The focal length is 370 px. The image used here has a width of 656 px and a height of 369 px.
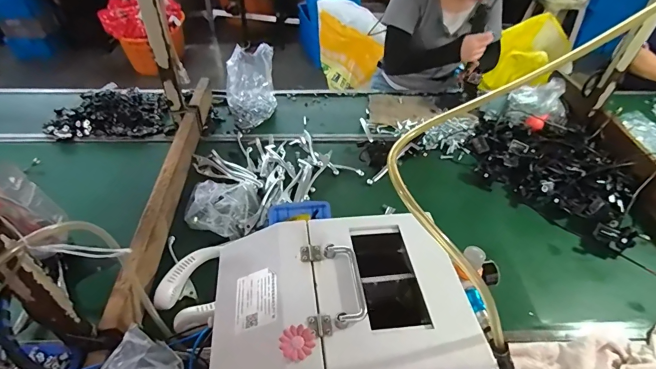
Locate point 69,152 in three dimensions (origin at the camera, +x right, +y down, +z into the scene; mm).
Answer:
(-725, -89, 1046)

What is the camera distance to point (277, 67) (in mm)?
2170

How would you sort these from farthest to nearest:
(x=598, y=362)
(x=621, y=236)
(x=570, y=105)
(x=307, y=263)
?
1. (x=570, y=105)
2. (x=621, y=236)
3. (x=598, y=362)
4. (x=307, y=263)

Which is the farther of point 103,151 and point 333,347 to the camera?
point 103,151

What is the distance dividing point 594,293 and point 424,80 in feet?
2.853

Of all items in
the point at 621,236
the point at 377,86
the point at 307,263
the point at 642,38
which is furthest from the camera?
the point at 377,86

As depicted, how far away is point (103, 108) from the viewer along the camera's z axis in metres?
1.120

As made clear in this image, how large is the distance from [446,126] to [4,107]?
139.9 centimetres

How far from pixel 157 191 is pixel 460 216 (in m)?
0.698

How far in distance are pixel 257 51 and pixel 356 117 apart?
1.173 feet

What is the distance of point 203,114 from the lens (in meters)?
1.132

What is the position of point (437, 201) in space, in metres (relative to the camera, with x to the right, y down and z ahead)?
(0.268, 0.043, 0.926)

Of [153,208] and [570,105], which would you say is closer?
[153,208]

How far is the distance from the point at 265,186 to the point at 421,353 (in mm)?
608

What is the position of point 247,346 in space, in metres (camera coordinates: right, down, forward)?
(-0.094, 0.188, 0.423)

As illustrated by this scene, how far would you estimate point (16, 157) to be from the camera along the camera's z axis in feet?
3.258

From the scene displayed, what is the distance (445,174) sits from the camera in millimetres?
1019

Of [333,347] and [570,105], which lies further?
[570,105]

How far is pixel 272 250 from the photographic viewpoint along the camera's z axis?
50.9cm

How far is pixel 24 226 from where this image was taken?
46.4 cm

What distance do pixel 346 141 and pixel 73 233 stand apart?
0.732 meters

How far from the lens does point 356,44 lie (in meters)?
1.785

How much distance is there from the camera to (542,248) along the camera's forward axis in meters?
0.853
